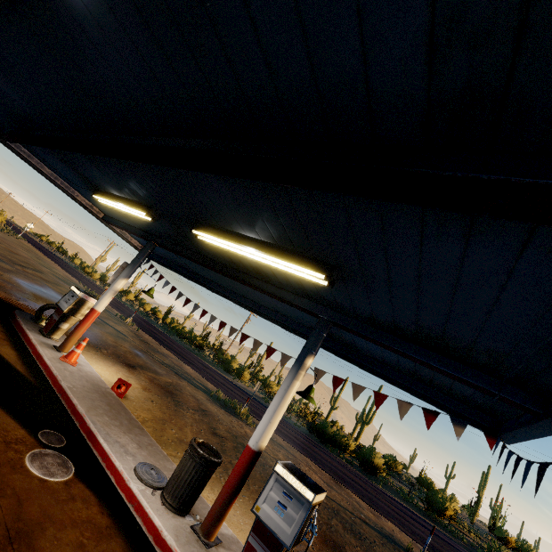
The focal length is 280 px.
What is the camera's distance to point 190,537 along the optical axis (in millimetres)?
4103

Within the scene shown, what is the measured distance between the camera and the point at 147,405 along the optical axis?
836 cm

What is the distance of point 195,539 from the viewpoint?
412cm

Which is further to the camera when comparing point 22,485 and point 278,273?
point 278,273

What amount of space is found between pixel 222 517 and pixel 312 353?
2832 millimetres

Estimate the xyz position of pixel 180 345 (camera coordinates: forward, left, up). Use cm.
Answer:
(2989, 1007, -736)

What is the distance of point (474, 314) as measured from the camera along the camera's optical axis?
2932mm

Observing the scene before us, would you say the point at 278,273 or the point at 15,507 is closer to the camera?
the point at 15,507

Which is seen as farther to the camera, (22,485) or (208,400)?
(208,400)

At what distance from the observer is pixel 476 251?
2.21m

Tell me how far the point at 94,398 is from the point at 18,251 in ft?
87.0

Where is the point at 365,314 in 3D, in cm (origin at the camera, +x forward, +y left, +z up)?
(465, -146, -64)

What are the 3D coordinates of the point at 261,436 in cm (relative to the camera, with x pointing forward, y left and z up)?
(466, 24, -265)

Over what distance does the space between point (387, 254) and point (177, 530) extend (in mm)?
4796

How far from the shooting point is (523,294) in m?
2.31

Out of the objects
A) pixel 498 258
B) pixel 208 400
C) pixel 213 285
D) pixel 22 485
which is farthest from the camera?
pixel 208 400

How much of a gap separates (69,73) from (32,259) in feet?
95.9

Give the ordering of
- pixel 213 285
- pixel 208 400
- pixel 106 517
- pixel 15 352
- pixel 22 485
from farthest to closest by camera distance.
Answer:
pixel 208 400 → pixel 213 285 → pixel 15 352 → pixel 106 517 → pixel 22 485

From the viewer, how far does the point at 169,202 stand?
5.38m

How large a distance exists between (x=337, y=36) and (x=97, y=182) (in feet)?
25.0

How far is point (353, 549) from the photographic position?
7.18 m

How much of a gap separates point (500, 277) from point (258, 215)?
2.65 meters

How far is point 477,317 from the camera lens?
9.66 feet
